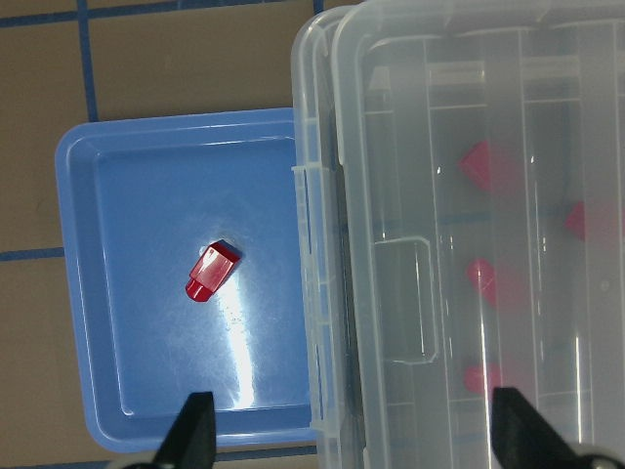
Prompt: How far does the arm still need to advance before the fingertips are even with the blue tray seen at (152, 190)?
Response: About 12.4 inches along the axis.

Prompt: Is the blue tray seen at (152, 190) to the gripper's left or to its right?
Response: It's left for the blue tray seen at (152, 190).

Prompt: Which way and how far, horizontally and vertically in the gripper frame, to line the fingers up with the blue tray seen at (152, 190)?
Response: Move 7.2 inches to the left and 2.7 inches up.

